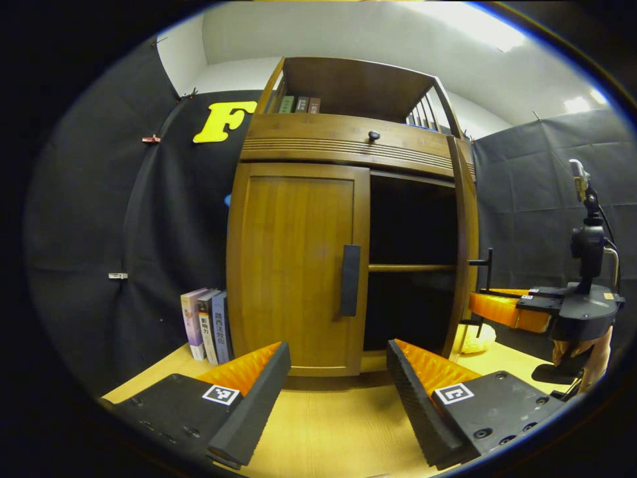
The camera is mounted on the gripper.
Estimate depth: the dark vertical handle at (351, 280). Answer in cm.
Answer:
37 cm
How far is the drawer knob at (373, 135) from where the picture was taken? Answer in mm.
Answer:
408 mm
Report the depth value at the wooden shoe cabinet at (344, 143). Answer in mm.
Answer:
423 mm
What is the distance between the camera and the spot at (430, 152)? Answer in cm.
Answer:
42 cm
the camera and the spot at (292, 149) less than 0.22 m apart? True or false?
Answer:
False
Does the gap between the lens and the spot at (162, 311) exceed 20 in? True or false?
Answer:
True
